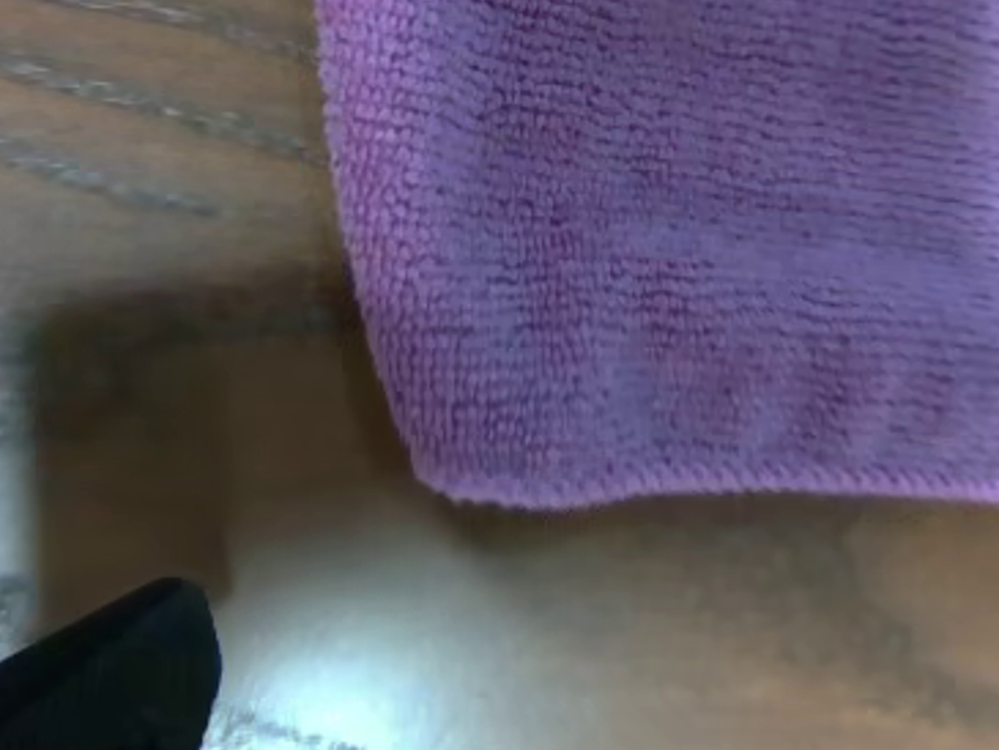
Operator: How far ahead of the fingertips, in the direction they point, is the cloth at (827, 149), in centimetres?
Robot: Approx. 4.1 centimetres
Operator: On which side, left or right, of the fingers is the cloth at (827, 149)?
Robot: Right
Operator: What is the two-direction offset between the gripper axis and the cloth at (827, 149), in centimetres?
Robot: Right by 2.8 centimetres, up by 4.2 centimetres
